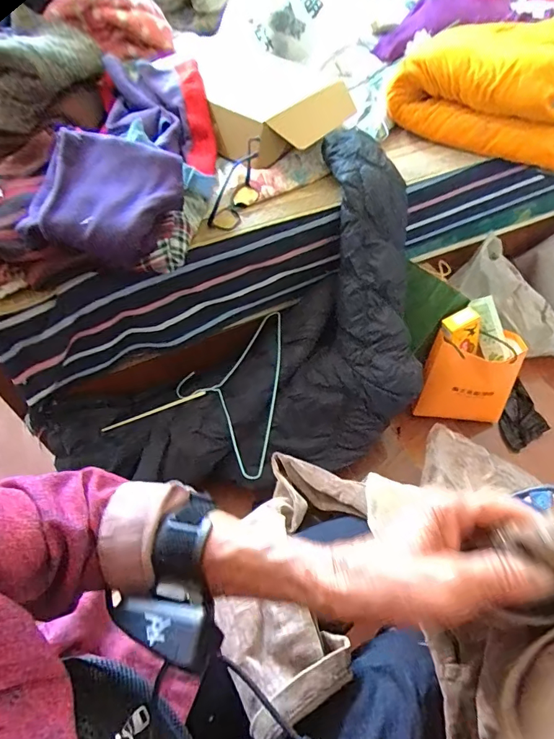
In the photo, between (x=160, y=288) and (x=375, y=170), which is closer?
(x=160, y=288)

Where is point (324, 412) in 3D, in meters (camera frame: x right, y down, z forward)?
(0.098, 0.089, 0.879)

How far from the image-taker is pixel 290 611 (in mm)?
420

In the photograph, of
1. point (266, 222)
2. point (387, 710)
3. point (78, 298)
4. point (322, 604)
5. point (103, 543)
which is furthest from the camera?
point (266, 222)

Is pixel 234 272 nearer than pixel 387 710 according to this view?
No

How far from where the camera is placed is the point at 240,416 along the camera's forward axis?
83.3cm

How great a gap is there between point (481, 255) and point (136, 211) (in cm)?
79.9

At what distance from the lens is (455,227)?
1.01 metres

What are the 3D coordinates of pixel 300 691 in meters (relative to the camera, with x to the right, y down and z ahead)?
(0.020, 0.277, 0.368)

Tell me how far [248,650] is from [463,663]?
198 millimetres

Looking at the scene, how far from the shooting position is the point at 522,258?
3.934 ft

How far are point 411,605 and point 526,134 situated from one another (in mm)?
943

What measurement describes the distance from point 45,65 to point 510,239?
1150 mm

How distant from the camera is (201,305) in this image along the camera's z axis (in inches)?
31.99

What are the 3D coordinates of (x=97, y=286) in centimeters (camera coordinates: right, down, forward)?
(-28.3, -13.1, 67.3)

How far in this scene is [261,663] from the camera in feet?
1.27

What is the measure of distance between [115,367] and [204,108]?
0.52 meters

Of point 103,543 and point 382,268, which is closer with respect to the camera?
point 103,543

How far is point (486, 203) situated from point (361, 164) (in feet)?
1.23

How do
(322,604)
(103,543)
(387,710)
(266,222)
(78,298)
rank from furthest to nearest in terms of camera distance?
1. (266,222)
2. (78,298)
3. (387,710)
4. (103,543)
5. (322,604)

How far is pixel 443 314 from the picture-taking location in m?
0.94

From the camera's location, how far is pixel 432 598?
215 millimetres

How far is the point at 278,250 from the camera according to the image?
81.2 centimetres
